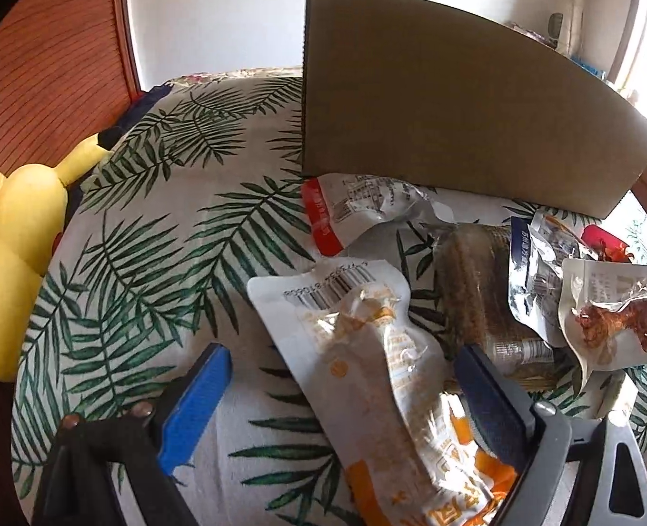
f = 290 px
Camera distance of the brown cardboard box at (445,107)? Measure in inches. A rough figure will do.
5 in.
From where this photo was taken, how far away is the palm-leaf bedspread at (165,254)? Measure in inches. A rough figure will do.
6 in.
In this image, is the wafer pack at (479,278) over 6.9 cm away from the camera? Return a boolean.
True
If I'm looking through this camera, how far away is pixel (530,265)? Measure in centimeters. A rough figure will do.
11 cm.
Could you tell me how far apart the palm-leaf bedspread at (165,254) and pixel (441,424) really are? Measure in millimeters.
157 mm.
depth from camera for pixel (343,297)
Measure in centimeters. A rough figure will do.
12 cm.
